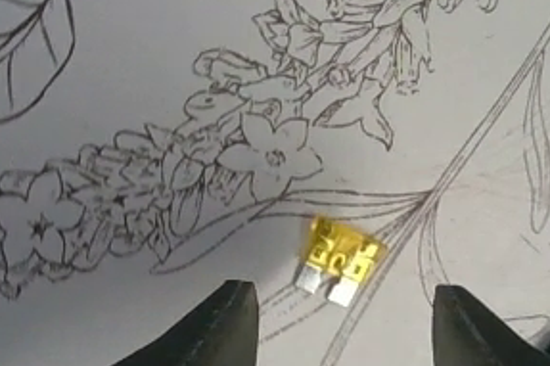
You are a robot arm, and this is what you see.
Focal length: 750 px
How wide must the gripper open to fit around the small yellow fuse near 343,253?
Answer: 1.7 cm
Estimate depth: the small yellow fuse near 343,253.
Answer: 18.4 cm
